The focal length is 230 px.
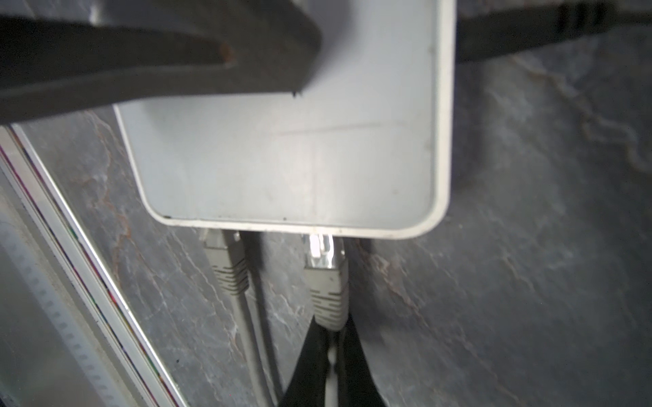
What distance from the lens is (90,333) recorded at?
7.52 inches

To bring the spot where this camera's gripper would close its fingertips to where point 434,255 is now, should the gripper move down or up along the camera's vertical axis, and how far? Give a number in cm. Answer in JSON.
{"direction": "up", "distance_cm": 3.2}

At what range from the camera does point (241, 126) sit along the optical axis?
6.8 centimetres

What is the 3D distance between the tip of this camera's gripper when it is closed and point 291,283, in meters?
0.022

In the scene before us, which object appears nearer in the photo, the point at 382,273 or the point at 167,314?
the point at 382,273

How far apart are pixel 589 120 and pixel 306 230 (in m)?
0.076

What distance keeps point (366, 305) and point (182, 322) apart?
0.397 ft

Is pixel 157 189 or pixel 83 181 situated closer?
pixel 157 189

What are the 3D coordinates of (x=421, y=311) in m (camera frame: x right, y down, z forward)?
(0.034, 0.040, 0.084)

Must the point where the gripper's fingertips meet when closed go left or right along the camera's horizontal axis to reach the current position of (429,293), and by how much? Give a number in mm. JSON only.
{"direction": "right", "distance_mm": 36}

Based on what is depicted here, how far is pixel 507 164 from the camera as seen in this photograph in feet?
0.206

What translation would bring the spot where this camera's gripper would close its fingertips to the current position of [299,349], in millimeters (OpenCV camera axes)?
(-14, 20, 17)

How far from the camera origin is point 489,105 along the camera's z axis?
2.40 inches

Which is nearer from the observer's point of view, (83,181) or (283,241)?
(283,241)

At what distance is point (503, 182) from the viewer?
64 millimetres

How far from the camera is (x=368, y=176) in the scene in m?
0.060

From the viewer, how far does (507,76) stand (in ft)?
0.190

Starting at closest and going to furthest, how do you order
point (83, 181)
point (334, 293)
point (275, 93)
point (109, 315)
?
point (275, 93)
point (334, 293)
point (83, 181)
point (109, 315)

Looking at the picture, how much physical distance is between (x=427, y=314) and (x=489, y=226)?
3.7cm

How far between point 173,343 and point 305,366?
0.449ft

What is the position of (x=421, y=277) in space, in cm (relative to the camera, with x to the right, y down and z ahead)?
(3.2, 2.7, 8.0)

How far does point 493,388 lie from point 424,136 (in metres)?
0.090

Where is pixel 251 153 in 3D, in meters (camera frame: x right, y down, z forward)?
(-0.023, -0.012, 0.069)

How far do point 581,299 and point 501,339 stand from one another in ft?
0.082

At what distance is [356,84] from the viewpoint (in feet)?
0.185

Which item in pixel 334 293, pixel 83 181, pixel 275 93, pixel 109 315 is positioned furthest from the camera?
pixel 109 315

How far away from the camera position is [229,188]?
7.4 cm
